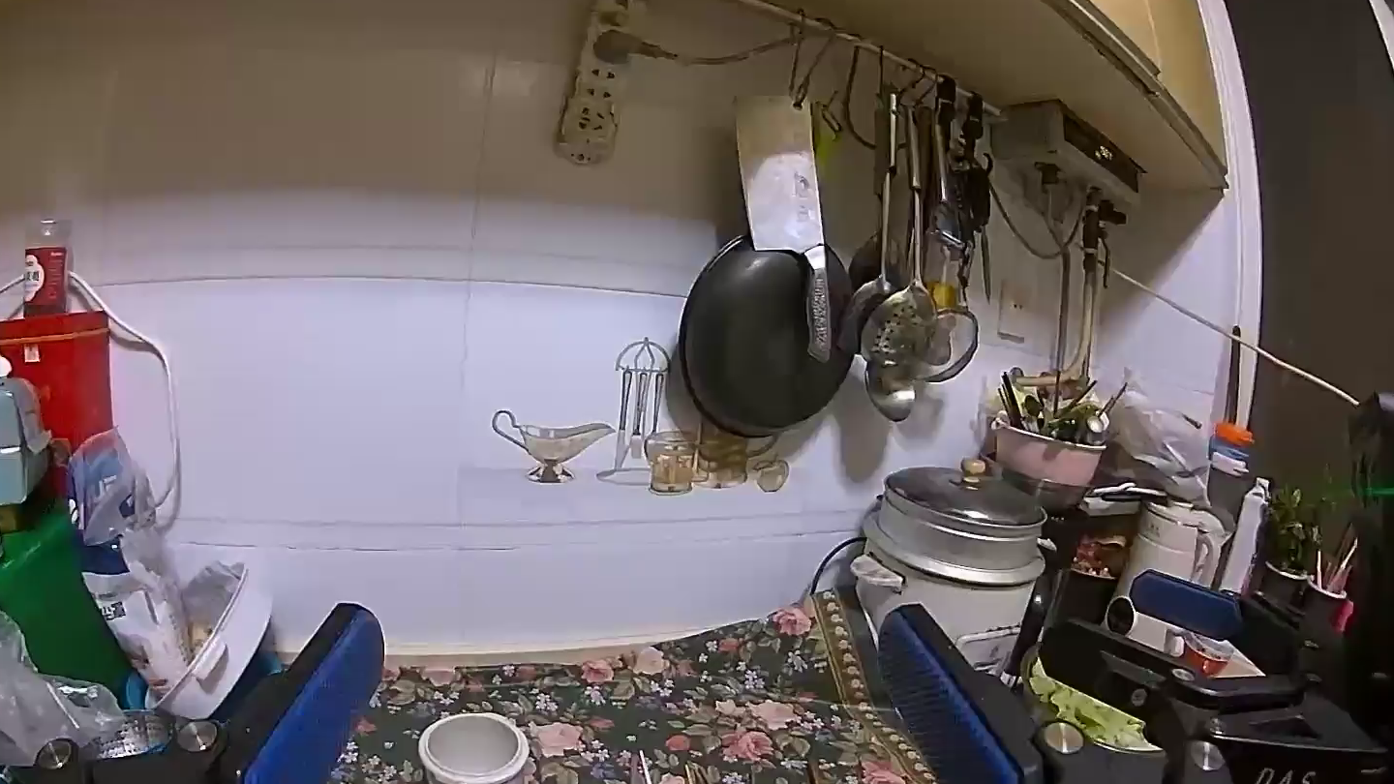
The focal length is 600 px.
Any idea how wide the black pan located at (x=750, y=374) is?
about 147mm
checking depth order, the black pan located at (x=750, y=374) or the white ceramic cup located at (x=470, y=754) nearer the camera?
the white ceramic cup
